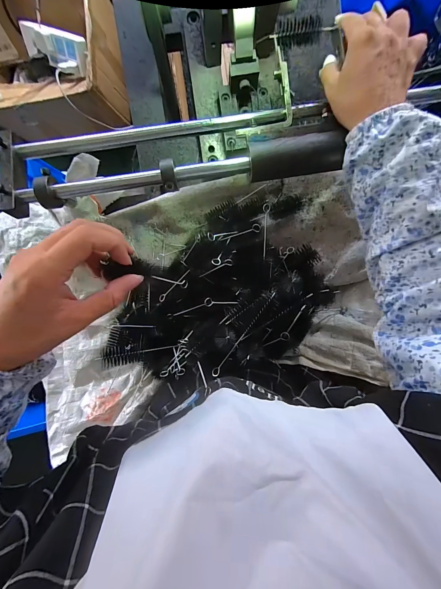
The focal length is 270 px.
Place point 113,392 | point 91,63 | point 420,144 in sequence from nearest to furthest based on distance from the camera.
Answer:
point 420,144, point 113,392, point 91,63

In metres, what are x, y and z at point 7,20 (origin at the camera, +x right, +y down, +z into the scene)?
(-0.618, -0.792, 0.794)

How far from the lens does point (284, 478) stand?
132 mm

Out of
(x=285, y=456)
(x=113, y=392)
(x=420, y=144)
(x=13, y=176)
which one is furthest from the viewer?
(x=113, y=392)

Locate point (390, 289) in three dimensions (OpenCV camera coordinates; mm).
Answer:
(165, -5, 267)

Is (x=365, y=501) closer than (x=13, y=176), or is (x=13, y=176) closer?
(x=365, y=501)

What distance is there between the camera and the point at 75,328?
19.7cm

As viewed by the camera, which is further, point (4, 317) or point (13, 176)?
point (13, 176)

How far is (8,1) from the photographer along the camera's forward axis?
0.744 meters

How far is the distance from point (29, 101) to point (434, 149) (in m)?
1.009

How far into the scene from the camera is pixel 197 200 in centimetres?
40.0

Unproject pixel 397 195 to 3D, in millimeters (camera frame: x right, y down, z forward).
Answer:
(153, -86, 237)

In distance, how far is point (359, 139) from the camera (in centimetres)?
25.7

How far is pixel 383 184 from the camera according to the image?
9.70 inches

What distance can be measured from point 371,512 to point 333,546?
4.3 centimetres

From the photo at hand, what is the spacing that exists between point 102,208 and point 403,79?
0.378 metres

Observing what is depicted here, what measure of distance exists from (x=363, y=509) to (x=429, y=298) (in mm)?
177

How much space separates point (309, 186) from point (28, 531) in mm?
461

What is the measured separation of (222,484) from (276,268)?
24.3 centimetres

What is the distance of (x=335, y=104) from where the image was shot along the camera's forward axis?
280mm

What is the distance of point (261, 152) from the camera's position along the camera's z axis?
28.5 cm

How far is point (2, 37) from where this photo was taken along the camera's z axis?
841 mm

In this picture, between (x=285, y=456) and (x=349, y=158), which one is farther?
(x=349, y=158)
